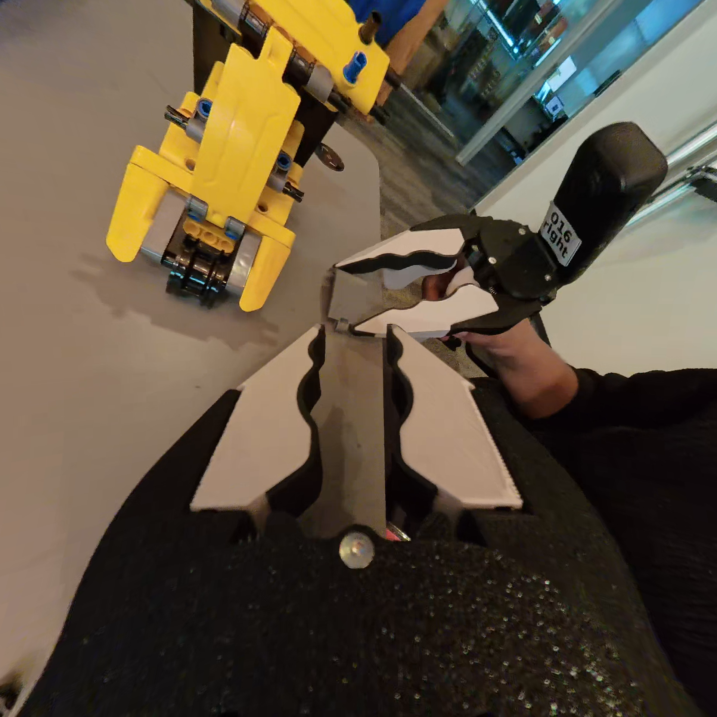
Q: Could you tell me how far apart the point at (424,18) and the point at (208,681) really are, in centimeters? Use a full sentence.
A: In the real scene, the point at (424,18) and the point at (208,681) are separated by 273.2 cm, point to point.
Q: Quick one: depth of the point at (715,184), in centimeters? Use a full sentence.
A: The depth at the point at (715,184) is 167.5 cm.
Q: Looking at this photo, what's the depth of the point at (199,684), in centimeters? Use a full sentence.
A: From the viewpoint of this photo, the point at (199,684) is 3.8 cm away.
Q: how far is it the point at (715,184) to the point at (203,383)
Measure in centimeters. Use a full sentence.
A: From the point at (715,184) to the point at (203,383) it is 274.9 cm.
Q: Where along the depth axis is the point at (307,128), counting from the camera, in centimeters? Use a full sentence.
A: The z-distance from the camera to the point at (307,128) is 13.7 cm.
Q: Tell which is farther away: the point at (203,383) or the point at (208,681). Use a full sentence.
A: Comparing the point at (203,383) with the point at (208,681), the object at greater depth is the point at (203,383).
